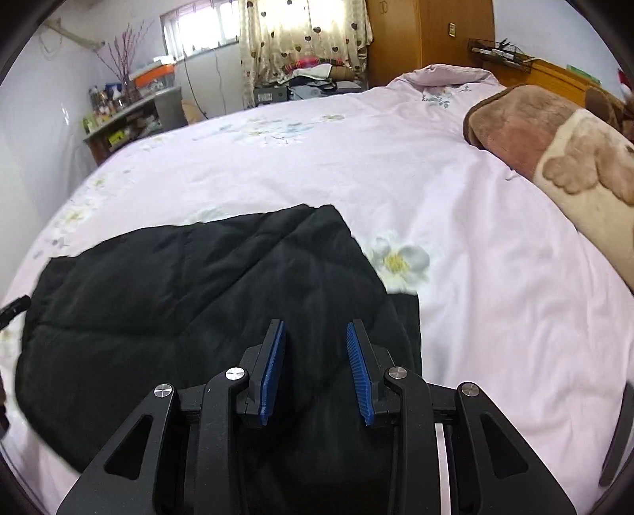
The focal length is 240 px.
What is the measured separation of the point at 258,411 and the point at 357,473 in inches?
2.54

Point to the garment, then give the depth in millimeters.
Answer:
(179, 297), 147 millimeters

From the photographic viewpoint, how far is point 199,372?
4.67 inches

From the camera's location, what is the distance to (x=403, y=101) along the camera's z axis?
728 millimetres

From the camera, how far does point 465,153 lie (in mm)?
413

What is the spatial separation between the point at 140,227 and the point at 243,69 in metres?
1.538

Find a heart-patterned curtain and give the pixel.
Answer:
(301, 36)

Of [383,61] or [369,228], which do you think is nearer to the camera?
[369,228]

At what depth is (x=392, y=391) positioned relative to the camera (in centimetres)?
7.0

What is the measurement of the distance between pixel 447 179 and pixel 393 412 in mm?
395

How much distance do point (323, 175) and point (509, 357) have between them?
0.359 meters

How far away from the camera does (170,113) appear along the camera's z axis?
1.200 m

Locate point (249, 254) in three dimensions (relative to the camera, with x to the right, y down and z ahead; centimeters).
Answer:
(-4.6, -0.8, 16.8)

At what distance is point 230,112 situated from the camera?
1528 mm

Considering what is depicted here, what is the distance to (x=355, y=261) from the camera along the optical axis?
16.7 cm

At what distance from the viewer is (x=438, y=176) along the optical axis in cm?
35.7

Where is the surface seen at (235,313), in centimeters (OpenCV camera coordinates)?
(-4.8, 3.0, 14.1)

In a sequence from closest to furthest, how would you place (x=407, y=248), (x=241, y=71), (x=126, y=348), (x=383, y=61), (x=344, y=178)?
1. (x=126, y=348)
2. (x=407, y=248)
3. (x=344, y=178)
4. (x=383, y=61)
5. (x=241, y=71)

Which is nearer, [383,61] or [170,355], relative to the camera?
[170,355]
